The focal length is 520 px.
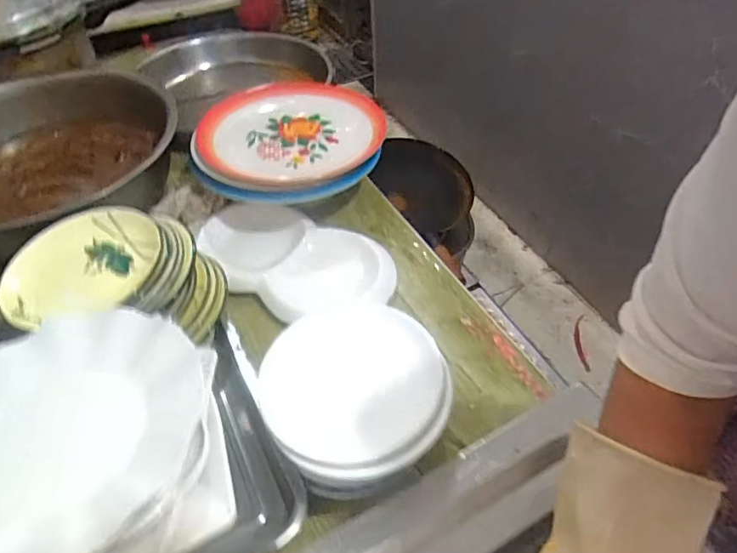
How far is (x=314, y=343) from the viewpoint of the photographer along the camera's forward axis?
50.4 centimetres

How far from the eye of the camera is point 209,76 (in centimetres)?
115.2

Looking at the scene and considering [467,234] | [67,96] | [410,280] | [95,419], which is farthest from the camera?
[467,234]

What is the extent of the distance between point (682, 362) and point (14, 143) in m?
0.947

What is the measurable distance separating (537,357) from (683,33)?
0.861 meters

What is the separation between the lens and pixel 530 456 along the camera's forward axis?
446mm

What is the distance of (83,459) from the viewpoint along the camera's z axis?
1.254ft

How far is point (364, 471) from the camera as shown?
1.325 ft

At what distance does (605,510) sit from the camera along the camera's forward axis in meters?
0.333

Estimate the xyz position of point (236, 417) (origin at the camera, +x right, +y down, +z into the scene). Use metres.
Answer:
(-0.142, 0.151, 0.561)

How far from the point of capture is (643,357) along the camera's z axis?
325mm

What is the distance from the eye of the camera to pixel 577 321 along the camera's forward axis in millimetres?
1565

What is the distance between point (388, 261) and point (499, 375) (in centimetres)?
20.4

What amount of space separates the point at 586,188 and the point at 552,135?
0.216 meters

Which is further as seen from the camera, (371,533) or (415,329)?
(415,329)

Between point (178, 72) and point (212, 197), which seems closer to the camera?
point (212, 197)

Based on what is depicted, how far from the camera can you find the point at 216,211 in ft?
2.447

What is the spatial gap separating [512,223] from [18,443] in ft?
5.585

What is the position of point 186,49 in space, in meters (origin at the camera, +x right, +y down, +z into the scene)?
(-0.376, -0.468, 1.076)

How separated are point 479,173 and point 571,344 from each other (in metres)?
0.725

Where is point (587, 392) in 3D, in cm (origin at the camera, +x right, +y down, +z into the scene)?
(20.2, 10.7, 48.0)

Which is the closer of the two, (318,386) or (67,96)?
(318,386)

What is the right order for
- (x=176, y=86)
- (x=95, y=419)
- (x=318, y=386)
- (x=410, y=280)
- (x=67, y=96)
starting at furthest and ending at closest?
1. (x=176, y=86)
2. (x=67, y=96)
3. (x=410, y=280)
4. (x=318, y=386)
5. (x=95, y=419)
